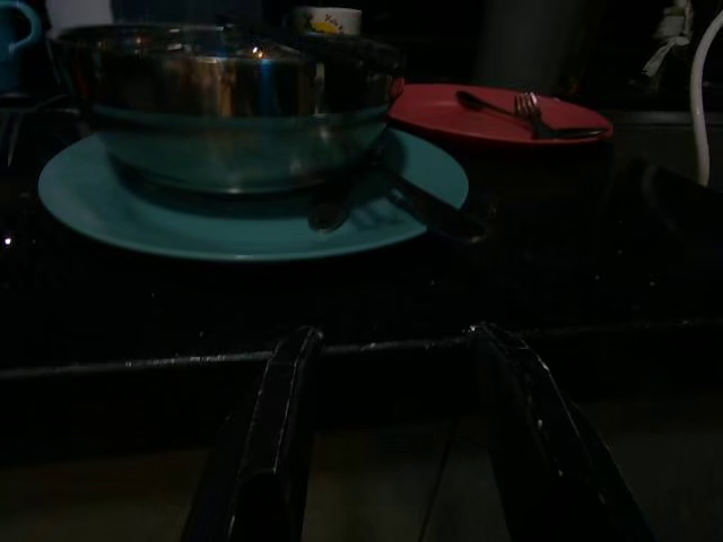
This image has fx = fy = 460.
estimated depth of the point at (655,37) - 68 centimetres
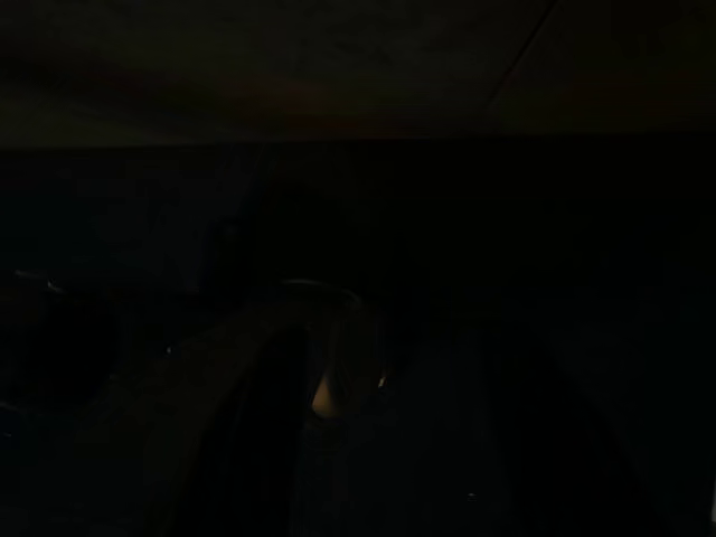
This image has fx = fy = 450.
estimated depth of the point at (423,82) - 34 centimetres
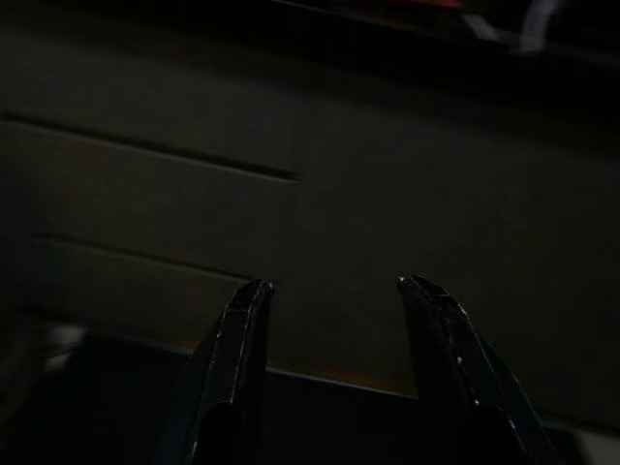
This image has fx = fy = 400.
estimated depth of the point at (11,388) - 81 centimetres
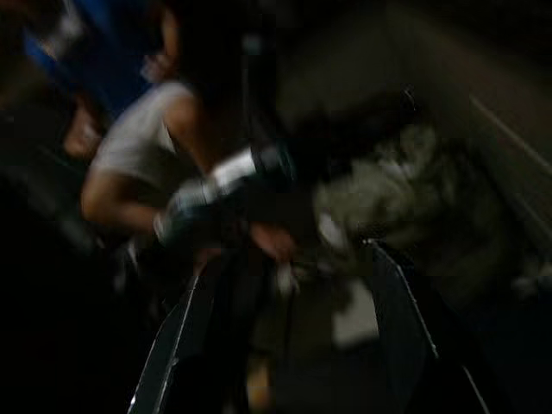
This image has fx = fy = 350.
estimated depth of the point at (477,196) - 90 centimetres
